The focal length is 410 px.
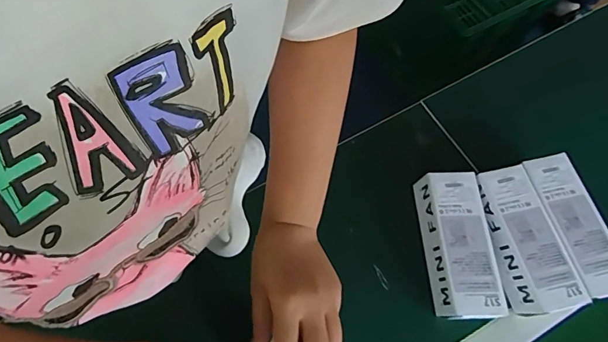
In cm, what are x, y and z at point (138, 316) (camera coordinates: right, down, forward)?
(-21.4, 18.5, 51.9)

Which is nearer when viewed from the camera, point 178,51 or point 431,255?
point 178,51

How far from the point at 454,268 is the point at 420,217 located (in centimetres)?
9.3

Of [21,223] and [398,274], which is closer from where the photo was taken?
[21,223]

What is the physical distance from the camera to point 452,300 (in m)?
0.529

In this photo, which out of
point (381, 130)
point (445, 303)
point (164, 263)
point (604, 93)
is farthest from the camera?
point (604, 93)

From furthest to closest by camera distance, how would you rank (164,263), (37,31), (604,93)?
1. (604,93)
2. (164,263)
3. (37,31)

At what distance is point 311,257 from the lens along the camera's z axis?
39.8 cm

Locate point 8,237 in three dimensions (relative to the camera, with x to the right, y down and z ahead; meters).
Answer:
(-0.126, 0.029, 0.162)

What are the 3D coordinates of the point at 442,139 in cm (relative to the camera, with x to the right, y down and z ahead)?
(20.9, -5.2, 67.4)

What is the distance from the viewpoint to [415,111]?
690 mm

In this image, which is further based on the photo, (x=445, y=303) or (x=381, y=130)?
(x=381, y=130)

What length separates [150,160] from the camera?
18.4cm

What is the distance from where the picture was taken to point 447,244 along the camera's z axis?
0.544 metres

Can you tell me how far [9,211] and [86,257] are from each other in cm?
4.5

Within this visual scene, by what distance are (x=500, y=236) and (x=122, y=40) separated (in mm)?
536

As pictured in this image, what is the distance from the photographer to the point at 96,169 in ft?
0.578

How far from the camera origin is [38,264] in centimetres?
17.6

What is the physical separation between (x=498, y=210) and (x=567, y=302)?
0.118m

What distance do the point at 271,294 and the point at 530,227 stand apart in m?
0.360

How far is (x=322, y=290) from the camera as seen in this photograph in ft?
1.249

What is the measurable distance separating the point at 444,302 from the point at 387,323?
0.075 meters

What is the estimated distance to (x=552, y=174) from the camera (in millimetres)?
590
